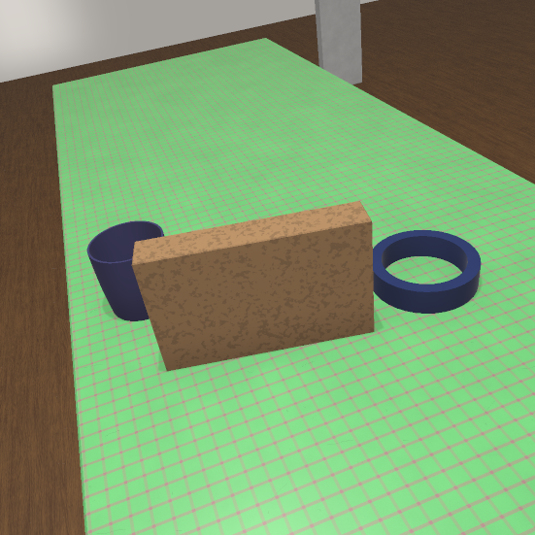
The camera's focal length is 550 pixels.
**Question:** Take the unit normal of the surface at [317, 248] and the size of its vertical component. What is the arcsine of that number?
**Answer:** 0 degrees.

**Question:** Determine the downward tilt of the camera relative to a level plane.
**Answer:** 35 degrees.

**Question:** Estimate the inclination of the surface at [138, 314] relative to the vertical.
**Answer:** 6 degrees.

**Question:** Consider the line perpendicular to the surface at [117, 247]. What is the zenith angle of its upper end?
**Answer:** 89 degrees.

